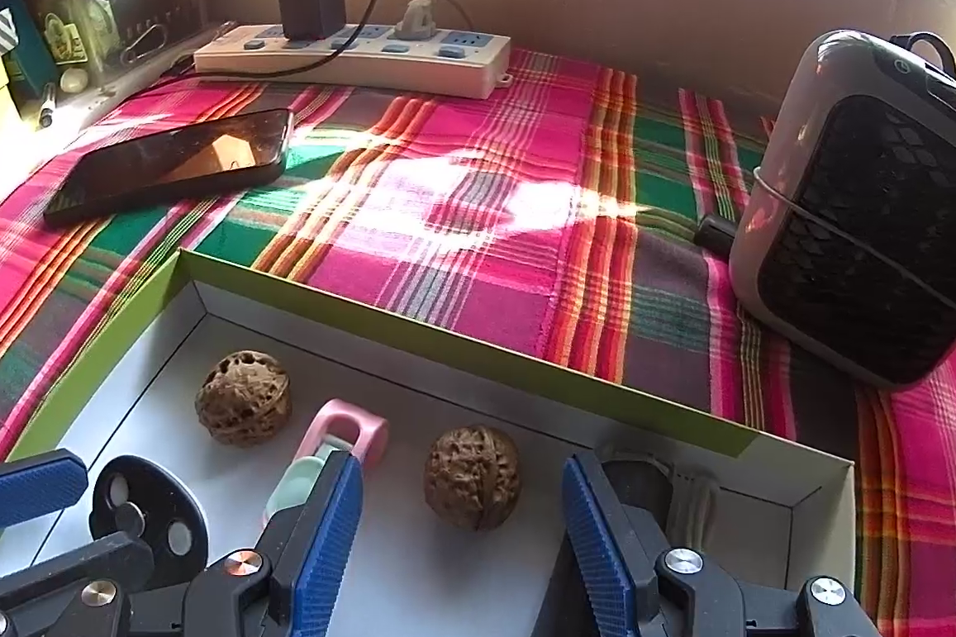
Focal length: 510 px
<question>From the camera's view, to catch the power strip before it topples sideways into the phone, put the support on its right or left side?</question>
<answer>left</answer>
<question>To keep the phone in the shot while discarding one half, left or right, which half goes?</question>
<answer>right</answer>
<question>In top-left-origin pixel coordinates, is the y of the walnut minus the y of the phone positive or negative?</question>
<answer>positive</answer>
